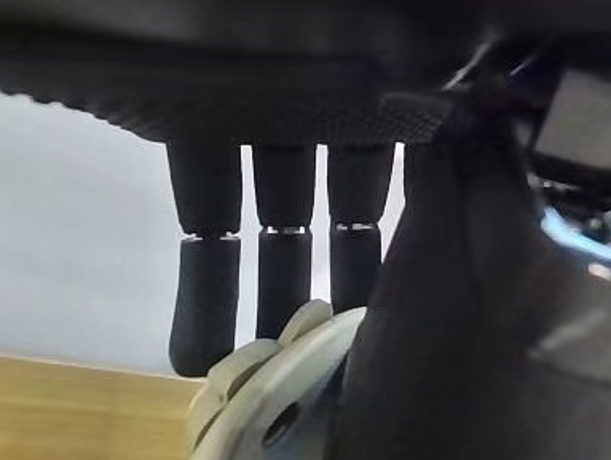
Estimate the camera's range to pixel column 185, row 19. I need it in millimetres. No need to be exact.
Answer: 52 millimeters
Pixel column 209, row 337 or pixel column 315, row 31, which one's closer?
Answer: pixel column 315, row 31
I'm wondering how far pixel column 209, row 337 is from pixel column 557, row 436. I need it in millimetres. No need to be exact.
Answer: 97 millimeters
